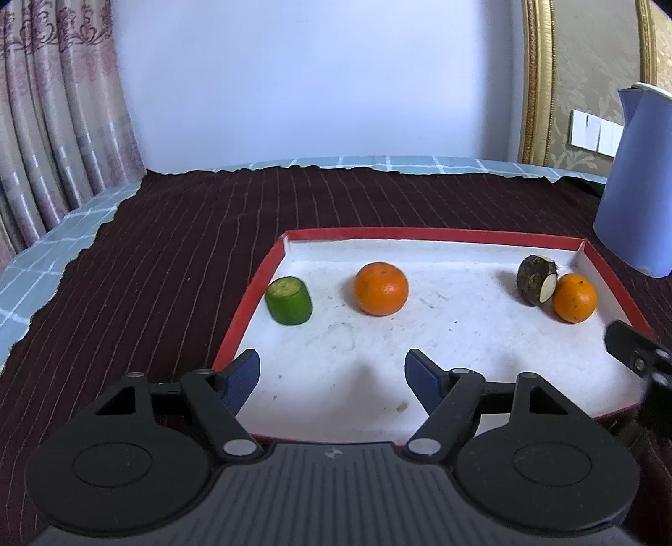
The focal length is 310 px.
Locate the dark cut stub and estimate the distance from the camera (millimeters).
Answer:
(536, 281), 215 millimeters

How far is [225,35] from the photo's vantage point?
2.129 ft

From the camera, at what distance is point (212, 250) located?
13.32 inches

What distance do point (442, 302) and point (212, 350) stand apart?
0.614 feet

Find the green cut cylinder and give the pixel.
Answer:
(289, 300)

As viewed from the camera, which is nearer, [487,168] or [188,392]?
[188,392]

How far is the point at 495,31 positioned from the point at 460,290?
72.5cm

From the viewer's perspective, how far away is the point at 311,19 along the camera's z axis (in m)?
0.598

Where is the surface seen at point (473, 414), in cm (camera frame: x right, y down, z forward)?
(3.8, 3.7, 7.4)

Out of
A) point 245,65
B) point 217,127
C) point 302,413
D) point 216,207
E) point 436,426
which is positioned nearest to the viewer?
point 436,426

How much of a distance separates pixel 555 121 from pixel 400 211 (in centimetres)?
53.8

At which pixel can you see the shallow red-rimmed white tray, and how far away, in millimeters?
(260, 290), 240 millimeters

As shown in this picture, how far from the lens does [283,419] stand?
17.9 cm

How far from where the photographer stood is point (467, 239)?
27.0 centimetres

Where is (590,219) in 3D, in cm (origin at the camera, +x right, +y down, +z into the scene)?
(38.9, -9.1, 34.9)

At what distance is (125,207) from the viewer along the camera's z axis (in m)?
0.487

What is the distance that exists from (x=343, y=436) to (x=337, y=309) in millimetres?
107

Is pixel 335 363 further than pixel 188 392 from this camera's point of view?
Yes

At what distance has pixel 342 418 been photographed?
0.179m

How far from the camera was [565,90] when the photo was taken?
46.7 centimetres

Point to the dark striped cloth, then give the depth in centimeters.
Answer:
(176, 252), 34.6 centimeters
